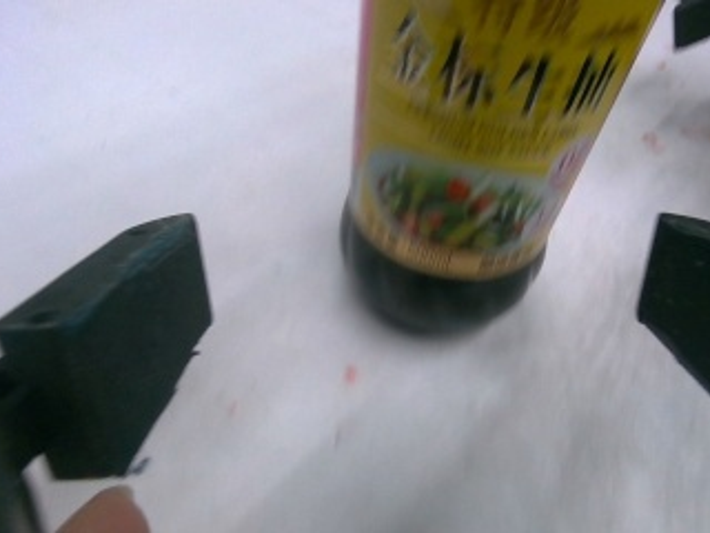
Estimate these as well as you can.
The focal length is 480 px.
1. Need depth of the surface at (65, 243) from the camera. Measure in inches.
Depth: 7.6 in.
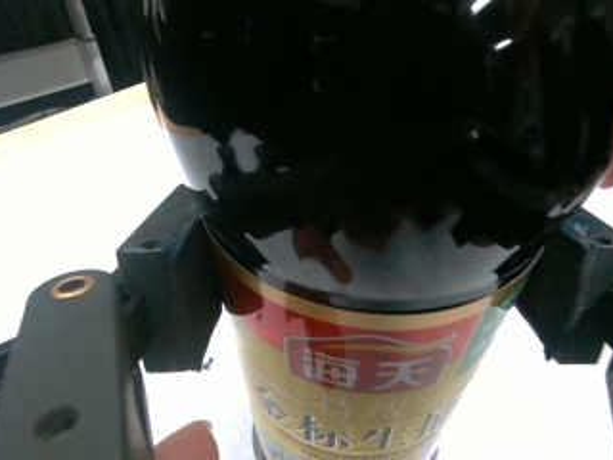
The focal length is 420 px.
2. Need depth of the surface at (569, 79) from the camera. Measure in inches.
Depth: 2.0 in.
